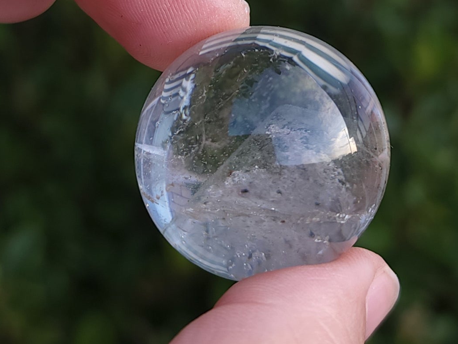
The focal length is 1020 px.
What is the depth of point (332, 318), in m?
0.136
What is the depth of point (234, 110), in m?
0.144
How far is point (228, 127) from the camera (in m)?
0.143
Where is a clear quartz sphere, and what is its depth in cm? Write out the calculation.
Pixel: (261, 152)
Endpoints: (139, 181), (385, 122)
Size in pixels = sqrt((385 - 139)**2 + (181 - 122)**2) = 253 px
Physical size ~ 3.6 cm
Distance from the camera = focal length * physical size / size in pixels = 1020 * 3.6 / 253 = 14.5 cm
